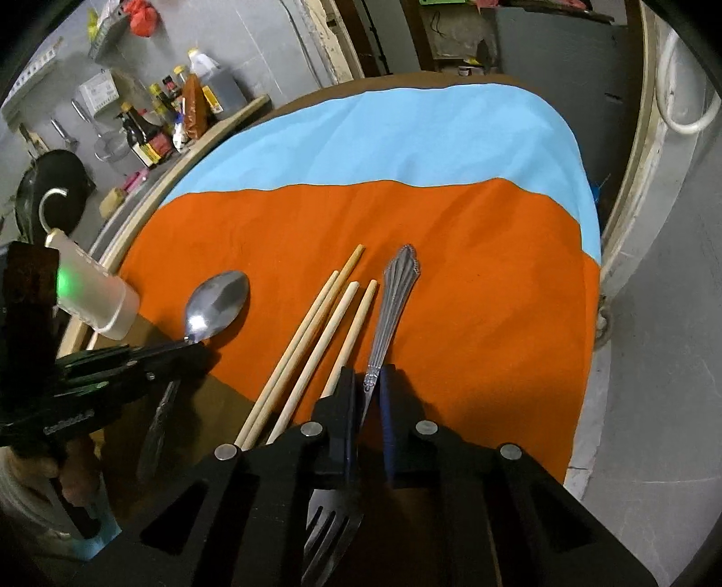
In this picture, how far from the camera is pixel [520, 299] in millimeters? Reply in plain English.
The depth is 116 mm.
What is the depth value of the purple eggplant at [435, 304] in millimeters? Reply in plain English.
No purple eggplant in view, so I can't say.
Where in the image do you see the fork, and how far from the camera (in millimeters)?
[388, 307], 134 mm
